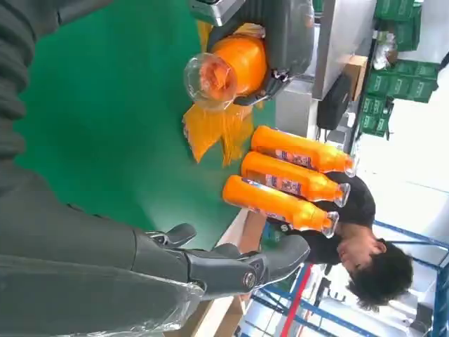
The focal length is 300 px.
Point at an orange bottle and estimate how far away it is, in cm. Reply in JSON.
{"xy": [298, 150], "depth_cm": 78.2}
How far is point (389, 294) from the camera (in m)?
1.015
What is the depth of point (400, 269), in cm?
103.4
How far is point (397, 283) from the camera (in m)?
1.016
